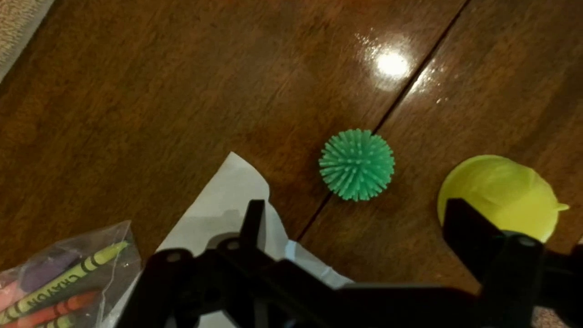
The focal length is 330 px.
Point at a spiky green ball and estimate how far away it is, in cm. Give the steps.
Location: (357, 165)
Endpoints: (353, 129), (360, 201)
Size in the image = √((360 − 353)² + (201 − 129)²) = 72 px
Actual size ≈ 3.6 cm
Distance = focal length × actual size / size in the image = 330 × 3.6 / 72 = 16.5 cm
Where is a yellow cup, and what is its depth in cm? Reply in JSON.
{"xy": [505, 182], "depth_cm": 16.7}
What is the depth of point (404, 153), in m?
0.19
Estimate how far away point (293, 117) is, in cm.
19.2
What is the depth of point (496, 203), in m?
0.16
